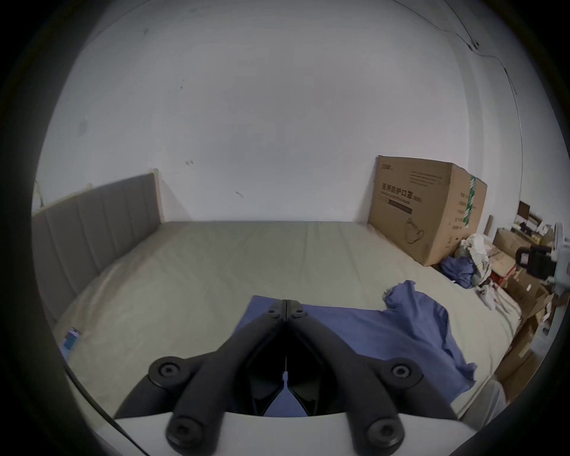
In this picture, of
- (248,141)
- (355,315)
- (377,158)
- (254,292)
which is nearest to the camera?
(355,315)

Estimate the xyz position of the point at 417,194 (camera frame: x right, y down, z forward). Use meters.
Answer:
(0.673, -0.175, 0.676)

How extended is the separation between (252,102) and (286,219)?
0.78 metres

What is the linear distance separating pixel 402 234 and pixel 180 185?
4.567ft

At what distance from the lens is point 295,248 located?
0.75m

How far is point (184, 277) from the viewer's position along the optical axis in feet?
1.66

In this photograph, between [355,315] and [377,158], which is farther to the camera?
[377,158]

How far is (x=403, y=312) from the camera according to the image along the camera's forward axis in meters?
0.37

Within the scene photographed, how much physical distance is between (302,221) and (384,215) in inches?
21.36

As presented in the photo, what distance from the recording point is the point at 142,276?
1.528 ft

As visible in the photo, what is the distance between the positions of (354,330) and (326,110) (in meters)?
1.12

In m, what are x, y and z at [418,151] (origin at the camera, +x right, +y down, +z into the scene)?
(1.081, -0.623, 0.991)

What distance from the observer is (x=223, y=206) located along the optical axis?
104.3cm

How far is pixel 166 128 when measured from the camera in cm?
79.5

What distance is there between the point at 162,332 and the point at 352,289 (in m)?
0.57

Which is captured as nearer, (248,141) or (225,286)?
(225,286)

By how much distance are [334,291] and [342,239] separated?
408 mm

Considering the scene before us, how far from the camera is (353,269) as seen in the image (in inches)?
23.87

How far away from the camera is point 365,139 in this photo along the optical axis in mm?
949

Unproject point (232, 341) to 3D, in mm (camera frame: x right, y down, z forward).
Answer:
(-24, 51, 63)

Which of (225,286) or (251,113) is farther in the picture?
(251,113)

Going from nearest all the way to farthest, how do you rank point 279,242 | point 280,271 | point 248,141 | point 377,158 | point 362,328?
point 362,328
point 280,271
point 279,242
point 248,141
point 377,158

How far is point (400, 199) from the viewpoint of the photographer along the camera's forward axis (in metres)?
0.81
